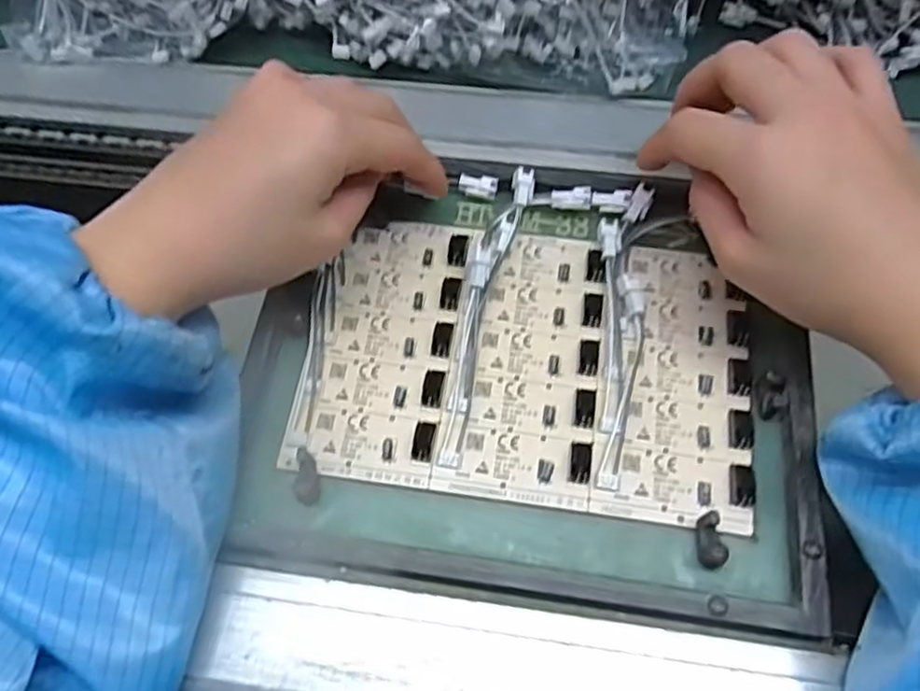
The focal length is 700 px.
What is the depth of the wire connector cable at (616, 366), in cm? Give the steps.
Edge pixels: (633, 190), (612, 491)
Physical span ~ 13.4 cm
Apparent span = sqrt((633 - 612)**2 + (491 - 190)**2) = 302 px
Distance = focal length * physical span / apparent span = 700 * 13.4 / 302 = 31.1 cm
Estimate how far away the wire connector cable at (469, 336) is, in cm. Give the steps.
Edge pixels: (520, 166), (437, 463)
Physical span ~ 13.8 cm
Apparent span = sqrt((520 - 437)**2 + (463 - 166)**2) = 308 px
Distance = focal length * physical span / apparent span = 700 * 13.8 / 308 = 31.4 cm
